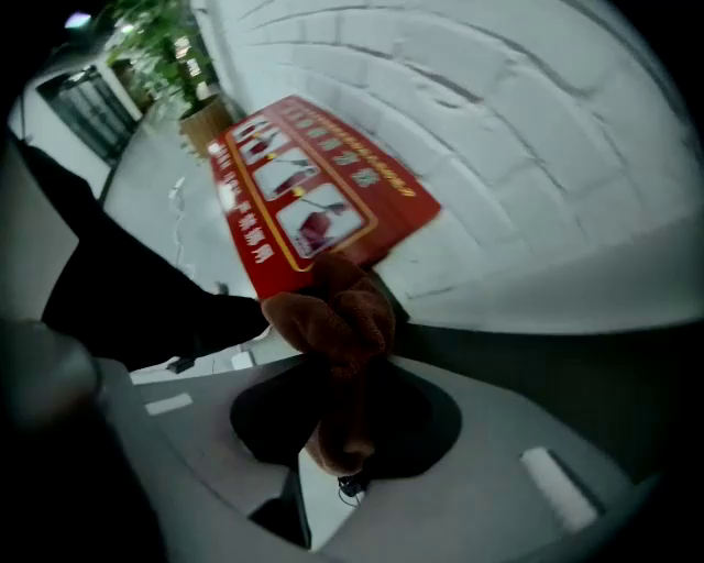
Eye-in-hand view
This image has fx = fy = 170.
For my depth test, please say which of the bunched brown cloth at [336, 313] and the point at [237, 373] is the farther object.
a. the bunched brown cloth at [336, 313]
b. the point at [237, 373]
a. the bunched brown cloth at [336, 313]
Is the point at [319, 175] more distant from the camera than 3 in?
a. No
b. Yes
b. Yes
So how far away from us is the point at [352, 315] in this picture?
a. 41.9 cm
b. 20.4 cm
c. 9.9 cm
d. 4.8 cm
c. 9.9 cm
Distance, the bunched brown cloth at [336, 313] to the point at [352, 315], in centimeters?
1.0 cm
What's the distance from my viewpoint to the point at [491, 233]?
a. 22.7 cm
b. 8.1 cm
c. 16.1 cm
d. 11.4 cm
c. 16.1 cm
